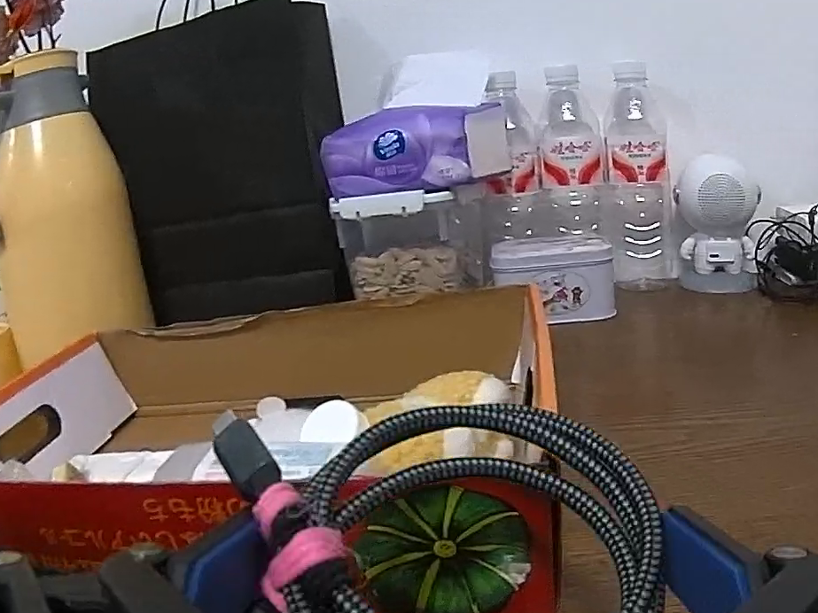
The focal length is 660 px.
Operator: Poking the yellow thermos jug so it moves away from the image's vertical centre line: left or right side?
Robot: right
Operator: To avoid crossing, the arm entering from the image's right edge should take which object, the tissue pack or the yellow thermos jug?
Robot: the tissue pack
